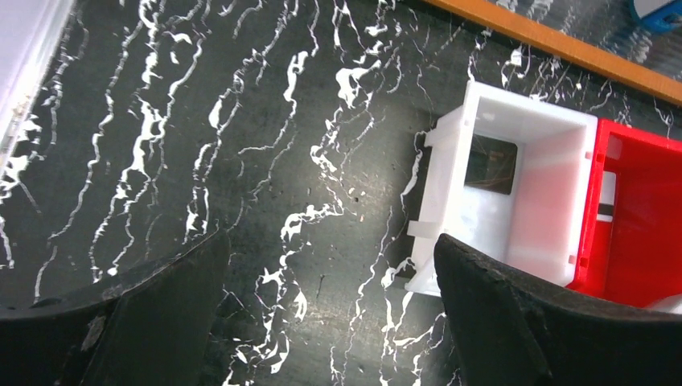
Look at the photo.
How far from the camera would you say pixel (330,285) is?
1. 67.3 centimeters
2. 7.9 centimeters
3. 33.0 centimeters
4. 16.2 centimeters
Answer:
3
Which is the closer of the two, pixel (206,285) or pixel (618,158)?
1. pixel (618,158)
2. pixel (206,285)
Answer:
2
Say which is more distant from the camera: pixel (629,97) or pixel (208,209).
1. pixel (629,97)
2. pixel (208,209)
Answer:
1
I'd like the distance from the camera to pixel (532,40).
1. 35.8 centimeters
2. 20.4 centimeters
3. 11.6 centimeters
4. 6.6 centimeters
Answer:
1
